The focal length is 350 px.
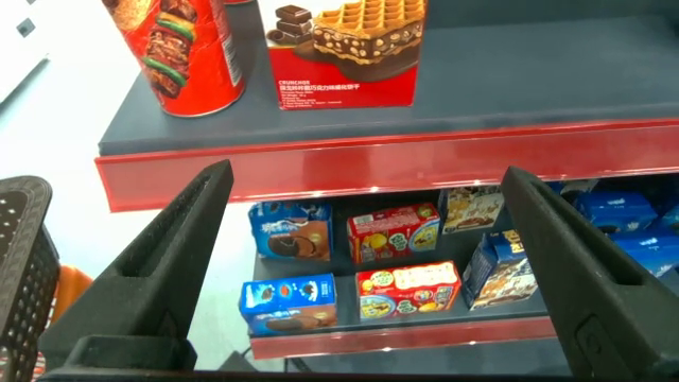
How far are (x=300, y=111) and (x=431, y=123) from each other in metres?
0.09

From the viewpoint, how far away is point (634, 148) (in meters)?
0.24

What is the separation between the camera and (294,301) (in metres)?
0.50

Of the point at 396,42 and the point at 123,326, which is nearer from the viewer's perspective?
the point at 123,326

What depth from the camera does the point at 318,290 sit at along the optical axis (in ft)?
1.67

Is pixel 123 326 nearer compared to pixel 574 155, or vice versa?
pixel 123 326

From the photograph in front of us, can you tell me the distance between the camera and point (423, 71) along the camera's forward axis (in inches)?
11.12

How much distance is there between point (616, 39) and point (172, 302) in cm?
39.7

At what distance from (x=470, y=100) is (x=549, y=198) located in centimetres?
16.6

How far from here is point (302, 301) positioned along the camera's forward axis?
500 mm

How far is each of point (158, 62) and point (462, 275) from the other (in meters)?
0.55

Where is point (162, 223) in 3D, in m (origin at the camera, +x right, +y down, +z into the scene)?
(-0.047, 0.007, 0.093)

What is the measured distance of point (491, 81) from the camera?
0.27m

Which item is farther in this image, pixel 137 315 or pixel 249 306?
pixel 249 306

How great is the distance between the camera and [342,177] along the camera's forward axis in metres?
0.25

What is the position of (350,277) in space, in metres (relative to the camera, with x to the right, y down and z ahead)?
(0.020, 0.144, 0.613)

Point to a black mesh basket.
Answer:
[21, 264]

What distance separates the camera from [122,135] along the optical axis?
25.0 centimetres
